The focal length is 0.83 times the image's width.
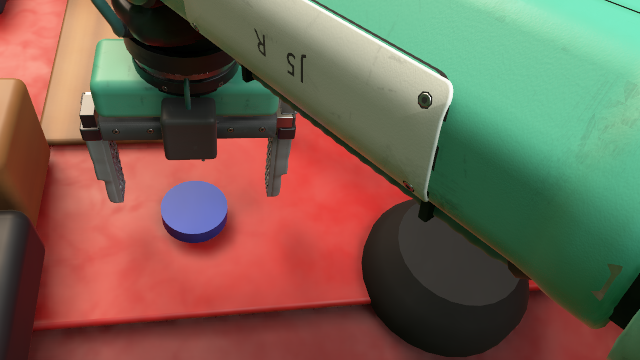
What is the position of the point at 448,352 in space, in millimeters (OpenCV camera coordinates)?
(98, 132, 407)

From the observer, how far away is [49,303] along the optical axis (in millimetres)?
388

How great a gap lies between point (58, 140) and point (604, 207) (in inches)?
18.43

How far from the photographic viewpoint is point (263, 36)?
17.2 cm

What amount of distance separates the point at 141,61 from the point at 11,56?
32.9cm

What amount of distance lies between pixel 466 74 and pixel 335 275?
330 mm

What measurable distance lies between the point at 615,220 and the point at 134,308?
0.362 m

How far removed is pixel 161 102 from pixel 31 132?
0.529 ft

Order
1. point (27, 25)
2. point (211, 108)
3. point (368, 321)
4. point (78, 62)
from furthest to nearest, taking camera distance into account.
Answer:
point (27, 25)
point (78, 62)
point (368, 321)
point (211, 108)

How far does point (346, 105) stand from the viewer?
0.153 metres

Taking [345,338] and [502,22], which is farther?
[345,338]

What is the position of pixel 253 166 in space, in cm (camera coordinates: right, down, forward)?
(-6.2, -1.3, 49.5)

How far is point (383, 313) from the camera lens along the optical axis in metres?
0.417

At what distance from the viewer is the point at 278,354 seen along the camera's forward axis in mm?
402

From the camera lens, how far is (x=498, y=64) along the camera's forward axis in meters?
0.120

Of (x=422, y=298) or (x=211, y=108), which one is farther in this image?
(x=422, y=298)

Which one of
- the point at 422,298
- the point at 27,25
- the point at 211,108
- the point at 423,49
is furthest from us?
the point at 27,25

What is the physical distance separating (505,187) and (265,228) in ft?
1.142

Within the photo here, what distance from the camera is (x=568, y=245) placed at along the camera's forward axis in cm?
11.2

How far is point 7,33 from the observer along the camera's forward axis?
556 millimetres

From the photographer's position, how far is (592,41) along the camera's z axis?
0.364 ft

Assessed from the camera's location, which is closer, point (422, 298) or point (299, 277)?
point (422, 298)

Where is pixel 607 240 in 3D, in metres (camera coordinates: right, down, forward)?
(0.056, 0.012, 0.104)
